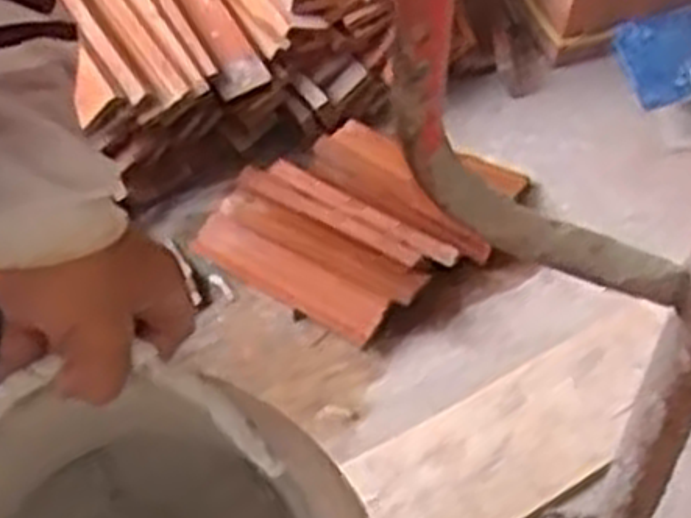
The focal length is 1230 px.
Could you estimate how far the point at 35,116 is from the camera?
495mm

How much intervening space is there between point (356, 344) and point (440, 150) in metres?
0.742

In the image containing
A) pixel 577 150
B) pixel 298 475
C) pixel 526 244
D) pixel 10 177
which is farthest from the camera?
pixel 577 150

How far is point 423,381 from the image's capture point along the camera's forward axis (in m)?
1.294

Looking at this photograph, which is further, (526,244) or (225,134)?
(225,134)

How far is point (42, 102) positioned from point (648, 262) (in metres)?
0.345

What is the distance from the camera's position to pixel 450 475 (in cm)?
123.3

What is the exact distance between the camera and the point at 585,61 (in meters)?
1.559

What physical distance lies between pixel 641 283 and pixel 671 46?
0.907 meters

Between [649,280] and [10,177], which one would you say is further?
[649,280]

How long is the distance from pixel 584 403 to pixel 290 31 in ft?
1.755

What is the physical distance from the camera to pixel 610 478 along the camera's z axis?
904mm

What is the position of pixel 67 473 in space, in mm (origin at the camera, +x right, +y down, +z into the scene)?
(-150, 117, 706)

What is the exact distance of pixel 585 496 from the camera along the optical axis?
3.053 ft

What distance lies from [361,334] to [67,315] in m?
0.837

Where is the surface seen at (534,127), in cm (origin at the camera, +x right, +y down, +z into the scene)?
(24.4, -17.1, 157.9)

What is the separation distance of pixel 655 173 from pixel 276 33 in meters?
0.490

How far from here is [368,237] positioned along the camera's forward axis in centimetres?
137.5

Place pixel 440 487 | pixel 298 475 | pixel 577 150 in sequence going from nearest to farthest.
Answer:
pixel 298 475 → pixel 440 487 → pixel 577 150

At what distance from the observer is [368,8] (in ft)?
4.709

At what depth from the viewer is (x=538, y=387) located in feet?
4.410

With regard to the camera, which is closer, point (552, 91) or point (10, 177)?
point (10, 177)

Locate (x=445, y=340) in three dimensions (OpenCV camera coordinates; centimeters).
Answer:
(11.1, 9.1, 136.5)
